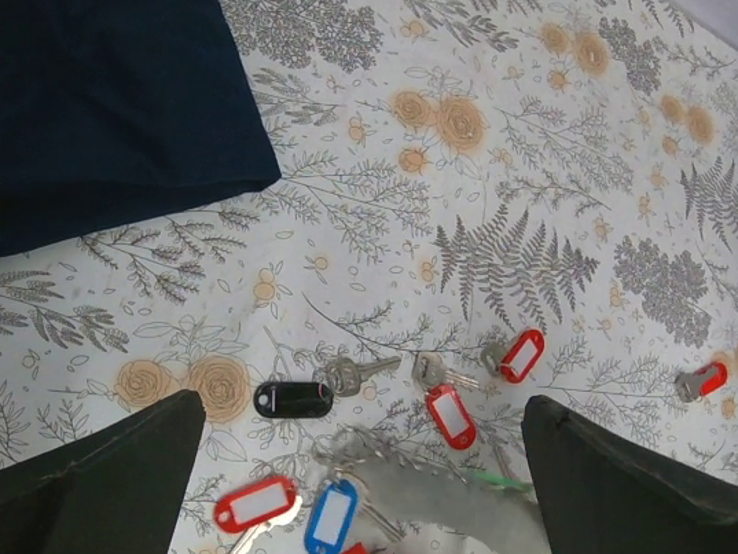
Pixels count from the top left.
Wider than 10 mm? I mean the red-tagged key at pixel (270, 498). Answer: yes
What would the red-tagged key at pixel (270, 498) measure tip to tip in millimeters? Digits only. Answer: 47
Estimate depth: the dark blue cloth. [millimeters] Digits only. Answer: 268
